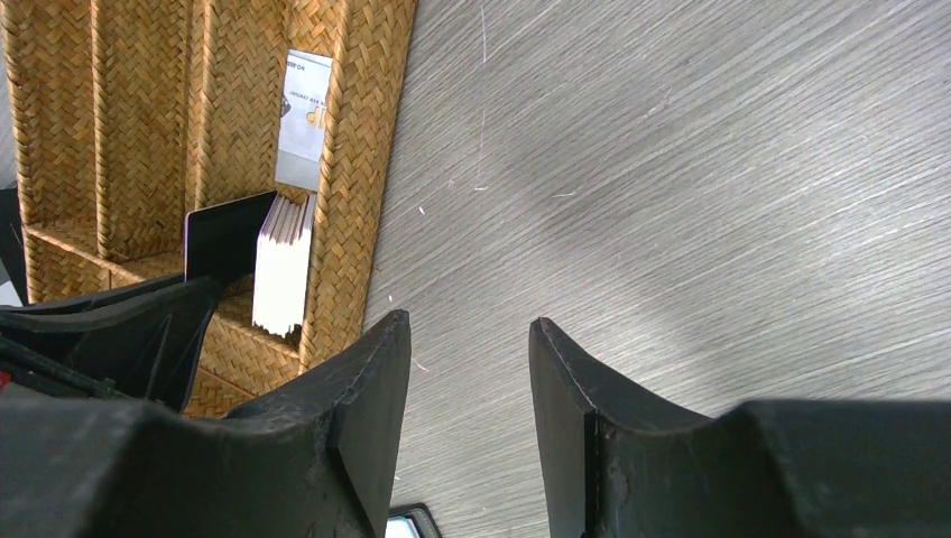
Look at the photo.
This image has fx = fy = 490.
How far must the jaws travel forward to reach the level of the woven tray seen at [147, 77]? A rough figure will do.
Around 8 inches forward.

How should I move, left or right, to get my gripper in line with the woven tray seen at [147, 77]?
The answer is left.

